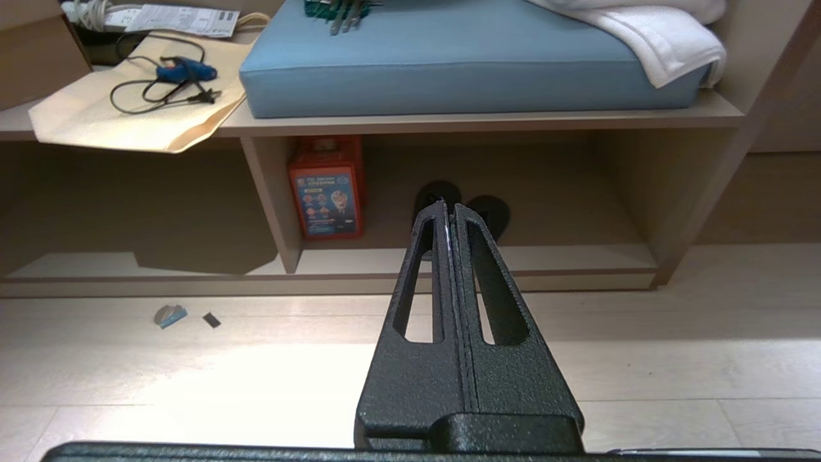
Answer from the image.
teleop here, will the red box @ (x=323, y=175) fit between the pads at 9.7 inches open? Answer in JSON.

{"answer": true}

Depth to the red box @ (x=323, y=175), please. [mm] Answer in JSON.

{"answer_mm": 872}

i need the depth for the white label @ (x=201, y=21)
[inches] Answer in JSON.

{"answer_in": 37.6}

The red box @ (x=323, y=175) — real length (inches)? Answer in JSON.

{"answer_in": 7.9}

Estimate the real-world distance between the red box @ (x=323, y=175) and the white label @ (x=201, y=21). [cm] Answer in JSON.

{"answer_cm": 48.1}

